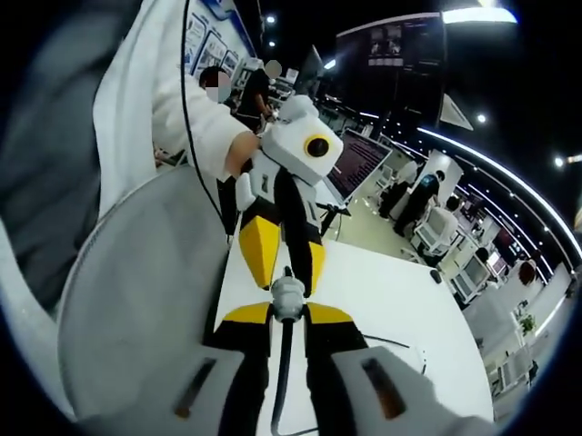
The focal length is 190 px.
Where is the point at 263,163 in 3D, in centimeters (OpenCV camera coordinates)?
(-2.7, -5.6, 18.7)

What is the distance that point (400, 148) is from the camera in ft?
15.892

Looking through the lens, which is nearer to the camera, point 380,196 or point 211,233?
point 211,233

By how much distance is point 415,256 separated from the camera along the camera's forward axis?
260.5 centimetres

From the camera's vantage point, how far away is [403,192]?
349.4 cm

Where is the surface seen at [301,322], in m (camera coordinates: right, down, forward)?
(0.025, 0.230, 0.383)

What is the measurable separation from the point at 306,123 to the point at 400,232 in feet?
12.877

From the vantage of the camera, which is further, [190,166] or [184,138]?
[190,166]

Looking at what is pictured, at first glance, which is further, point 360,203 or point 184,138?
point 360,203

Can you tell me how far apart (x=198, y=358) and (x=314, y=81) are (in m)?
1.659

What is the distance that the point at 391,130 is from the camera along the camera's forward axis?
4.798 metres

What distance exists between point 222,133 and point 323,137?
0.504 feet

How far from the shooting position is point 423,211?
9.828ft

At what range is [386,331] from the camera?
43.1 centimetres

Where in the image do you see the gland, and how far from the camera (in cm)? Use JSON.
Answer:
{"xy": [288, 294], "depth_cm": 11.9}

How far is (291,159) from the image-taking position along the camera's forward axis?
19.5 cm

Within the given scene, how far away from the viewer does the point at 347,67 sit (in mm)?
586

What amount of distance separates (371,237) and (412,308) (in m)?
2.346
